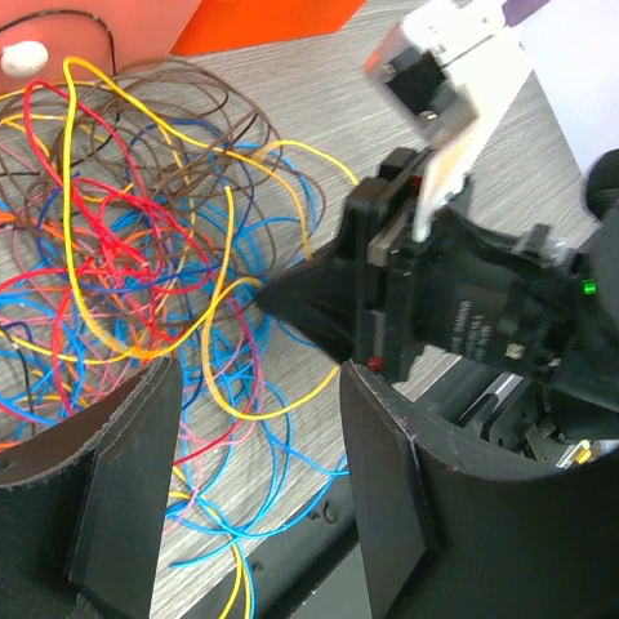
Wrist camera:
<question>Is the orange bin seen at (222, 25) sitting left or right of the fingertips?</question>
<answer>left</answer>
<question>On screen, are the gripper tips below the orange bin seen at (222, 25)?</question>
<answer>yes</answer>
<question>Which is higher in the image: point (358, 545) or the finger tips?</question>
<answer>the finger tips</answer>
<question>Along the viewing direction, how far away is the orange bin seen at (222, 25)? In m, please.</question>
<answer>~0.305 metres</answer>
